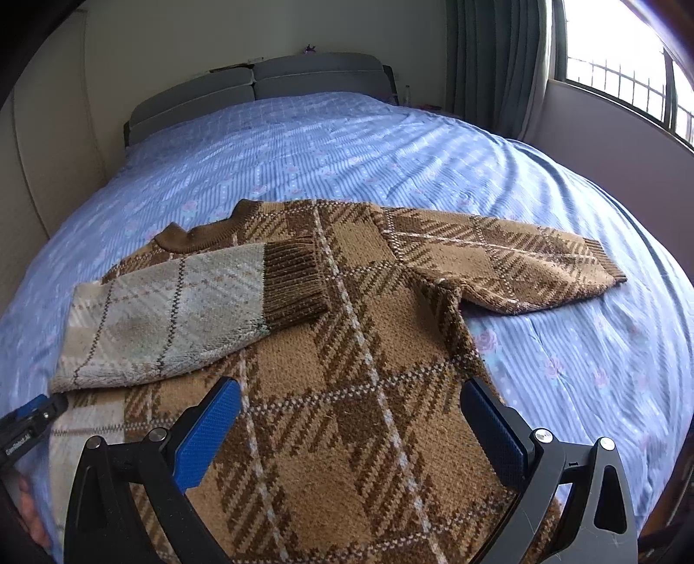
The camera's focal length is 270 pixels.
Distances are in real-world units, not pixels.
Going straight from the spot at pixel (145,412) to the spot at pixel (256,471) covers 97 millimeters.
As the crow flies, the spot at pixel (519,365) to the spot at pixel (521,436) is 129 millimeters.
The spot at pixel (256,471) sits 121 millimeters from the camera.
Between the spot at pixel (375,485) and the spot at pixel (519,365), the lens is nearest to the spot at pixel (375,485).
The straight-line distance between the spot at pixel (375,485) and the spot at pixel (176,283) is 220 millimeters.
